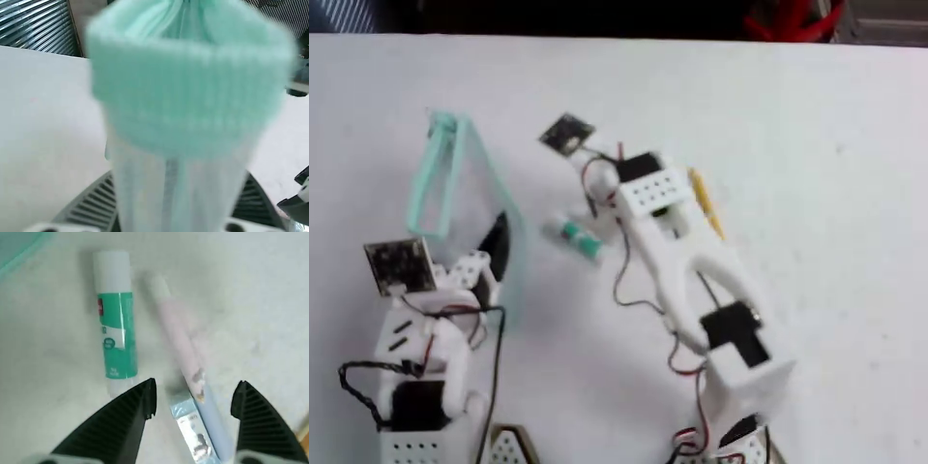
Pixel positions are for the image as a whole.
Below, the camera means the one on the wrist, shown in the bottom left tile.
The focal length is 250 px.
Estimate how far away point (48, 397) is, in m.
0.170
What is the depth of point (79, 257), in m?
0.151
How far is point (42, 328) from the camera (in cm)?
15.9
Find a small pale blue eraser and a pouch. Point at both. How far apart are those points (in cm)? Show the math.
Small pale blue eraser: pixel (196, 440), depth ≈ 17.2 cm
Pouch: pixel (10, 241), depth ≈ 14.5 cm
Offset in the image plane ≈ 16.7 cm
Depth offset = 17.2 - 14.5 = 2.7 cm
Straight-line distance = √(offset in the image plane² + depth offset²) = √(16.7² + 2.7²) = 16.9 cm
